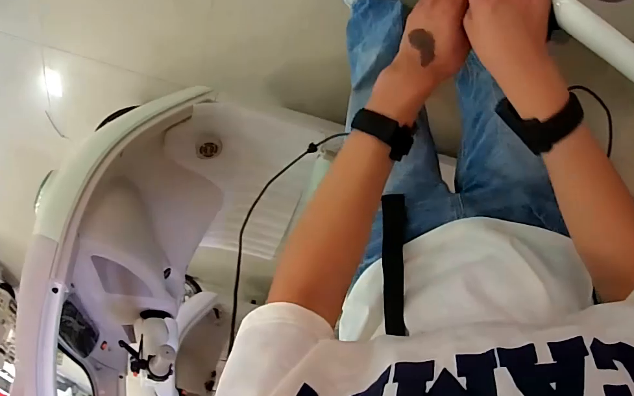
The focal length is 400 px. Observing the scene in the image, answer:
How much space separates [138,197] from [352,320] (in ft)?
2.69

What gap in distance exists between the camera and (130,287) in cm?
99.4

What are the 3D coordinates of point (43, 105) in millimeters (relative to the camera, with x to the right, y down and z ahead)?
(-1362, -401, 1573)

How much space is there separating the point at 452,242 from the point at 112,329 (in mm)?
1152

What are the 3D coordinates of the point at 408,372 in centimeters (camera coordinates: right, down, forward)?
(6.0, 12.4, 25.7)

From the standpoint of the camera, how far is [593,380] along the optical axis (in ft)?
0.62

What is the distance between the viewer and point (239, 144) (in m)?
1.22

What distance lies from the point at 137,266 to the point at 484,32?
3.068 feet

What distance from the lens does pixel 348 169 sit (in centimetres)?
36.0

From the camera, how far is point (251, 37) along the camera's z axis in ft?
4.49

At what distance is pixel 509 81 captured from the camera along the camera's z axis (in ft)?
1.04

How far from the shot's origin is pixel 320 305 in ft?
1.20

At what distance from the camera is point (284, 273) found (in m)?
0.37

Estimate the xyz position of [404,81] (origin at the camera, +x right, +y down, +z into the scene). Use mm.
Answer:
(83, -113, 369)

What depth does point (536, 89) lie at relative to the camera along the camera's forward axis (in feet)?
0.99

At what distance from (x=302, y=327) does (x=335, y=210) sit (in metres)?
0.11
